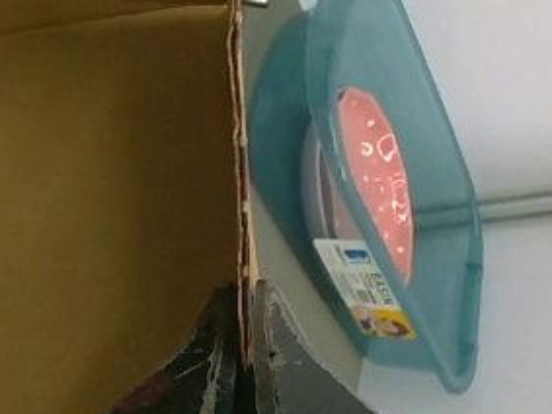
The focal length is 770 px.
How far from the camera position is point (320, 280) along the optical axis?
24.46 inches

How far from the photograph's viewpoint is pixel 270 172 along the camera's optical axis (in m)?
0.572

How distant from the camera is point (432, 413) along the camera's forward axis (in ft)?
2.303

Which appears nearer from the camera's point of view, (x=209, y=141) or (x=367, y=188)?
(x=209, y=141)

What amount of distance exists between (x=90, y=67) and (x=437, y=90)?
0.605 metres

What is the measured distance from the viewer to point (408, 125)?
76.0cm

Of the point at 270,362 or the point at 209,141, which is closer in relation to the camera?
the point at 270,362

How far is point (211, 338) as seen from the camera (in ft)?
0.368

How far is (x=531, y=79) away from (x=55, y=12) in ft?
2.049

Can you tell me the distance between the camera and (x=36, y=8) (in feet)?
0.588

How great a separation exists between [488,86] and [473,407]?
30.3cm

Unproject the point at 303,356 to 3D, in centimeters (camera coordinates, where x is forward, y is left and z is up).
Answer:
(10.6, -0.4, -2.1)

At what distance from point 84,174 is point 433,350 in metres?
0.496

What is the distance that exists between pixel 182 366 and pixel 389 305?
20.37 inches

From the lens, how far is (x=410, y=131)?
766mm

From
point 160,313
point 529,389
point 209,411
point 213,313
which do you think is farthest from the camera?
point 529,389

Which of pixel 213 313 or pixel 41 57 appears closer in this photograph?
pixel 213 313

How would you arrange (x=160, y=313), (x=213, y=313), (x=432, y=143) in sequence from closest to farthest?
1. (x=213, y=313)
2. (x=160, y=313)
3. (x=432, y=143)

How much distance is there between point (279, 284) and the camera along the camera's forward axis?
1.894 ft

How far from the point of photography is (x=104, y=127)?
0.598 feet

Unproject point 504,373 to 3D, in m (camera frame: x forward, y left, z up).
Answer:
(0.703, -0.208, -0.152)

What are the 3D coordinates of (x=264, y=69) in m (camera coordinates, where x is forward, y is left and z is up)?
(0.600, 0.009, 0.108)

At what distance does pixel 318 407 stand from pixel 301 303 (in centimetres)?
52.0
